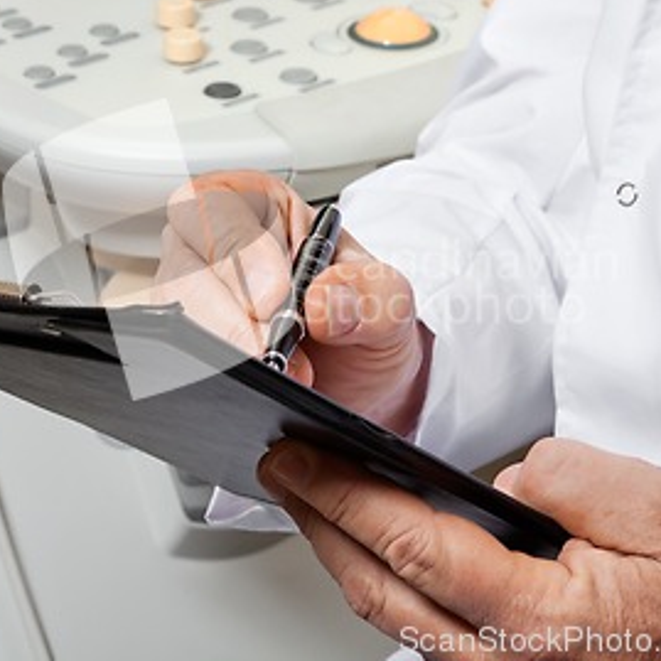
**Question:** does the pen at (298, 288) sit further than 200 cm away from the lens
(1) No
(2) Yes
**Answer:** 1

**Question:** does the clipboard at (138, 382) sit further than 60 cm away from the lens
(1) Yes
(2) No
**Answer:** 1

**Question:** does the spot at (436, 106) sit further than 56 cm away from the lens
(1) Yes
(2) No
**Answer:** 1

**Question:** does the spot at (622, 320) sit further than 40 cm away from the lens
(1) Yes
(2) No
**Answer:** 1

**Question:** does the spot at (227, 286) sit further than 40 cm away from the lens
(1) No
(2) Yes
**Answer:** 2

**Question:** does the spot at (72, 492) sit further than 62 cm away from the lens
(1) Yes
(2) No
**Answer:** 1

